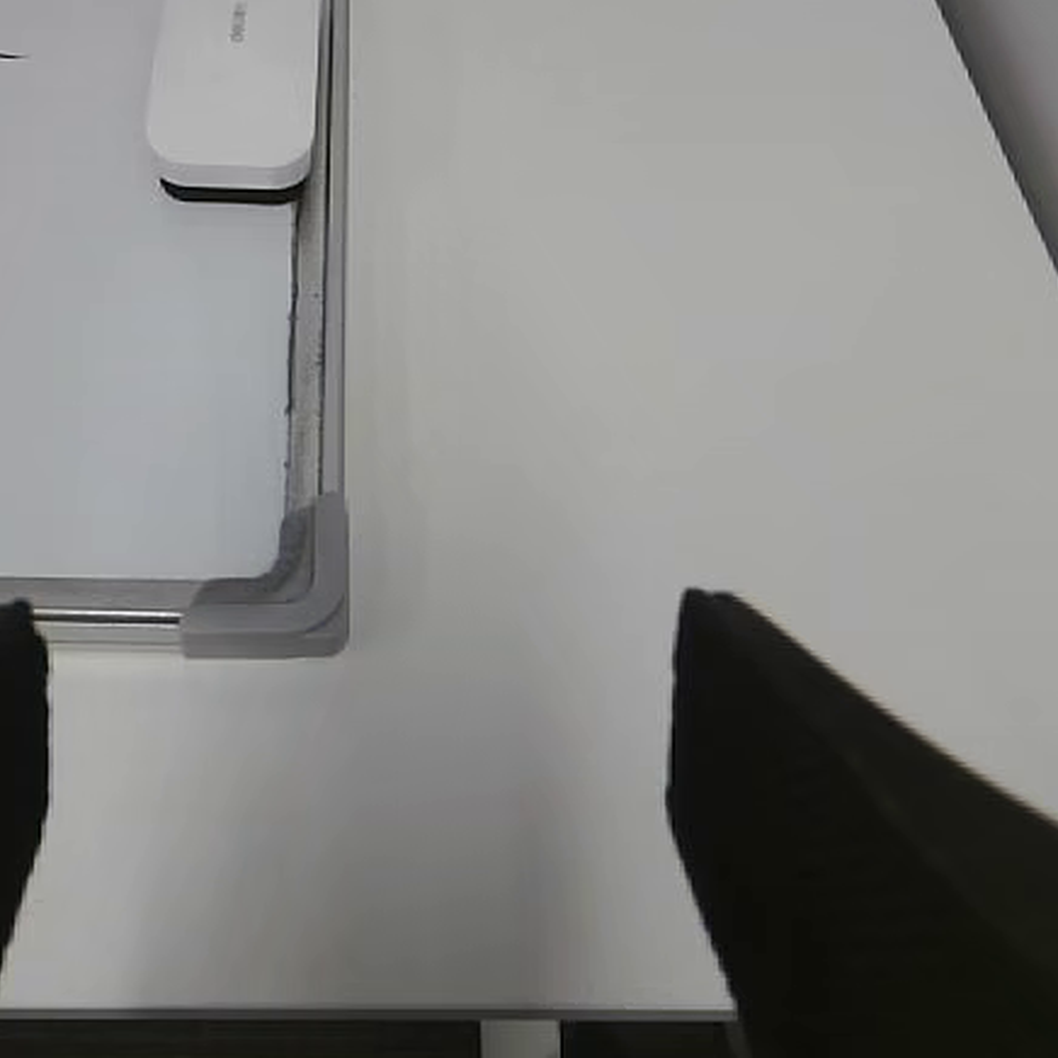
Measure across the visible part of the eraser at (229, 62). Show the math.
Real size ≈ 6.1 cm
Opposite edges: (153, 59), (316, 66)
Size in the image = √((316 - 153)² + (66 - 59)²) = 163 px
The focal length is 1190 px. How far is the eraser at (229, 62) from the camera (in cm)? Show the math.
Depth = focal length · real size / size in the image = 1190 · 6.1 / 163 = 44.5 cm
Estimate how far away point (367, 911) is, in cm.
30.7
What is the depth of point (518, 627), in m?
0.354
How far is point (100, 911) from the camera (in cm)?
30.4
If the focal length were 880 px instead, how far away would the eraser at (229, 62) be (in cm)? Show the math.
Depth = focal length · real size / size in the image = 880 · 6.1 / 163 = 32.9 cm
